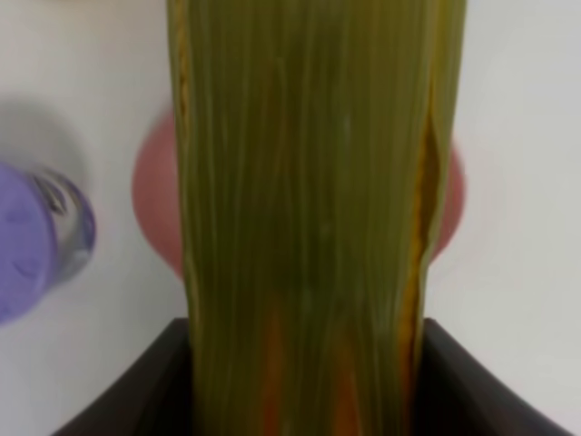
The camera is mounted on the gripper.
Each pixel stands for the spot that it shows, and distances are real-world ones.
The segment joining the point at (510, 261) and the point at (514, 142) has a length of 5.3 cm.
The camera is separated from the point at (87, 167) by 27.9 cm.
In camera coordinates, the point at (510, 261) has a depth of 24.8 cm.
